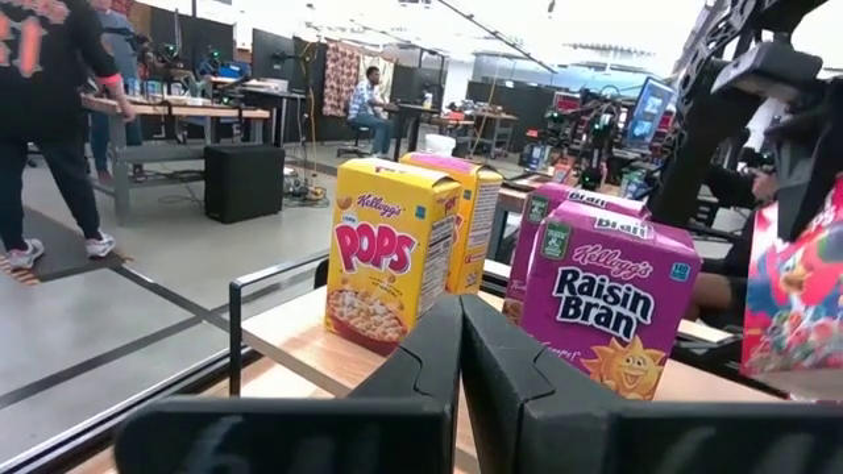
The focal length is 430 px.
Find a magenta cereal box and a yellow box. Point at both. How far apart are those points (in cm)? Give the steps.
Magenta cereal box: at (613, 262), depth: about 21.4 cm
Yellow box: at (397, 198), depth: about 26.7 cm
Gap across the image: about 11.8 cm
Depth gap = 26.7 - 21.4 = 5.3 cm
Distance = sqrt(gap across the image^2 + depth gap^2) = sqrt(11.8^2 + 5.3^2) = 12.9 cm
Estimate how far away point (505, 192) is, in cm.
190.1
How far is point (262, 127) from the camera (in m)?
3.796
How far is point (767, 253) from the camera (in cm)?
27.8
